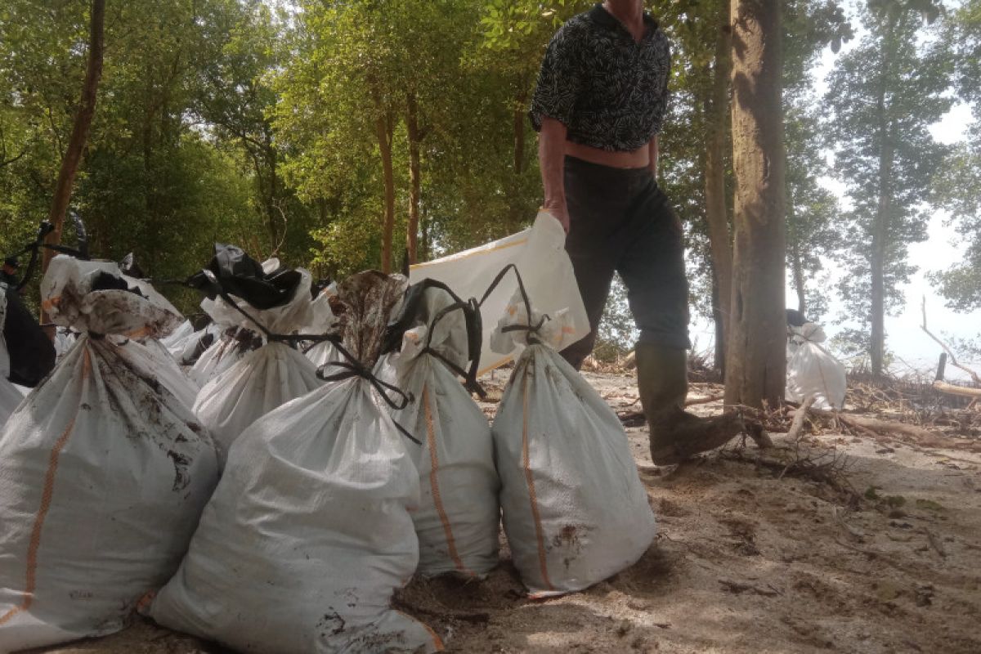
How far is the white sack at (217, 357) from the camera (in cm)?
272.5
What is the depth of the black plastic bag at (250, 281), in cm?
163.9
